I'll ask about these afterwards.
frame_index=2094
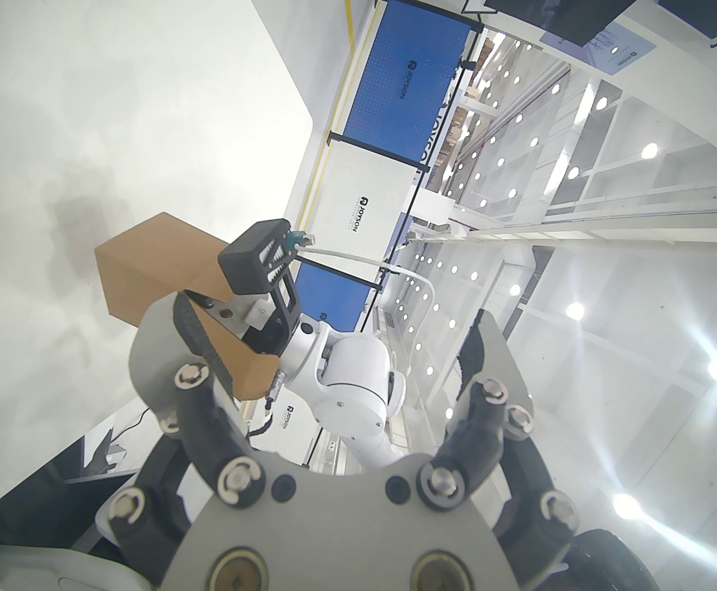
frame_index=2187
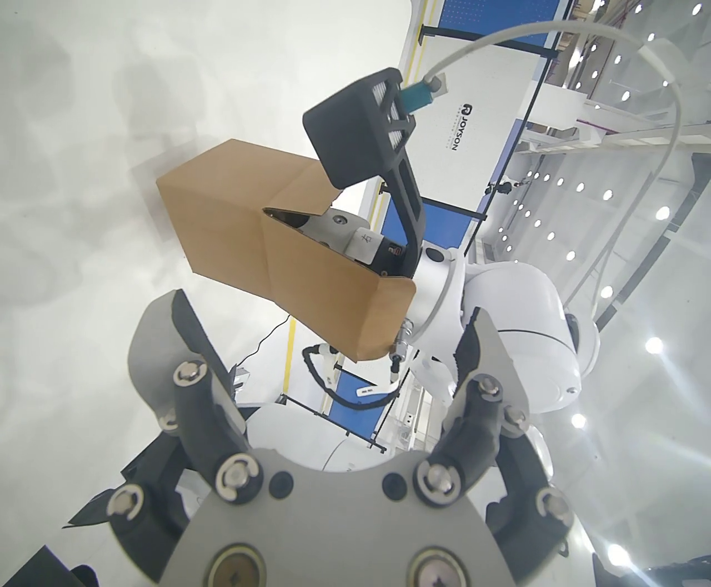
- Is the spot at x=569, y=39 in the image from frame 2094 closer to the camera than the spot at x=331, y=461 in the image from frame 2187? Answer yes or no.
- No
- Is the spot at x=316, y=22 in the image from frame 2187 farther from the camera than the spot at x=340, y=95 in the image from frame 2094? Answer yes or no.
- No
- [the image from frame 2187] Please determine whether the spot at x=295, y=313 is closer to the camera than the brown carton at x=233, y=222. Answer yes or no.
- No
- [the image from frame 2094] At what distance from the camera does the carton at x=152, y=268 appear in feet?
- ~0.7 ft
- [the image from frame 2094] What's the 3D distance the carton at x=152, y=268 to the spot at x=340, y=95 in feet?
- ~10.9 ft
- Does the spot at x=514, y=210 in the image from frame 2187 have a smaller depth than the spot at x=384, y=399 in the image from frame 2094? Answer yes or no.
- No
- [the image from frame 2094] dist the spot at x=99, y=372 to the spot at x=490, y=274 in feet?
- ~22.2 ft
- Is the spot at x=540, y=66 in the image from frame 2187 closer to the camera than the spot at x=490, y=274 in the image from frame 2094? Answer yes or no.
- Yes
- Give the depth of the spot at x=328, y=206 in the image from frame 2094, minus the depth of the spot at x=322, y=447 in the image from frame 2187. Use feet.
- 8.6 ft
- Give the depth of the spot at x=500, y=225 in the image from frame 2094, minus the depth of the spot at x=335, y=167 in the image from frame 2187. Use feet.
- 17.3 ft
